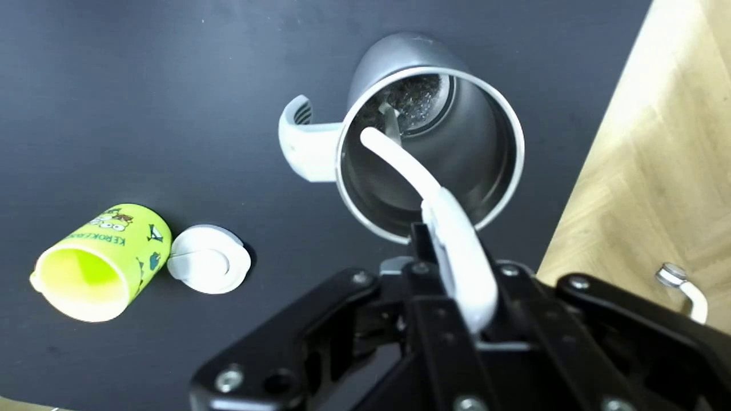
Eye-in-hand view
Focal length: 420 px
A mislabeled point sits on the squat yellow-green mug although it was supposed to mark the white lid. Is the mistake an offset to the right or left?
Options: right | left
left
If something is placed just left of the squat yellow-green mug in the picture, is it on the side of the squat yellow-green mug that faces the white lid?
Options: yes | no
no
